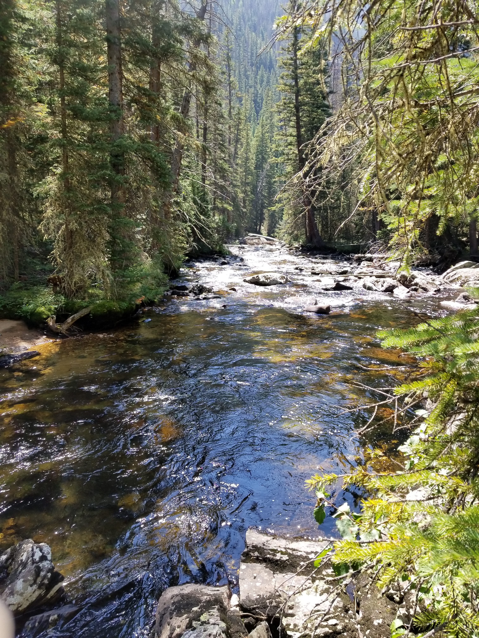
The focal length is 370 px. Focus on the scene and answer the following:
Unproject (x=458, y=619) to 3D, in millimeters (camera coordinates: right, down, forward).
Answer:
(742, 1018, 1246)

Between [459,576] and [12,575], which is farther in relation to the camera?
[12,575]

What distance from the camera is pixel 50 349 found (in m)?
9.11

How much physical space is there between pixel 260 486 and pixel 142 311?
30.7 feet

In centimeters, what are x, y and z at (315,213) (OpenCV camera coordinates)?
(705, -974, 3400)

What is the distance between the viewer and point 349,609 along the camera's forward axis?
7.96ft

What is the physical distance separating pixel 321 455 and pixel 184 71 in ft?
50.2

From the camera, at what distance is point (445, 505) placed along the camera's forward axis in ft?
5.79

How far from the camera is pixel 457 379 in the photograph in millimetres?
1705

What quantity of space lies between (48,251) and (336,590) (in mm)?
18515

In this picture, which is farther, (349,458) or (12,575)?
(349,458)

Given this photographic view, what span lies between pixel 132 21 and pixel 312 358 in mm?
11821

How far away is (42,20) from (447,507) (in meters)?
14.3

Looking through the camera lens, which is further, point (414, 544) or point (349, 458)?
point (349, 458)

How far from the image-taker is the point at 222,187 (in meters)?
34.2

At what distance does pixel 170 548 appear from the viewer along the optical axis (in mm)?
3631

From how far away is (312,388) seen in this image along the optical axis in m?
7.03

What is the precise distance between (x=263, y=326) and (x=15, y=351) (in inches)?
259

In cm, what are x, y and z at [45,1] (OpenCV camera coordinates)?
(-503, -824, 954)

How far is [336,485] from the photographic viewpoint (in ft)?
14.5

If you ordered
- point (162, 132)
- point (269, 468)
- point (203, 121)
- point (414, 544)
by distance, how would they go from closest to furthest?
1. point (414, 544)
2. point (269, 468)
3. point (162, 132)
4. point (203, 121)

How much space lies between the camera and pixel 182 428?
5.84m

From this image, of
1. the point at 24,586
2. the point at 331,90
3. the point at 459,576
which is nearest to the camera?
the point at 459,576
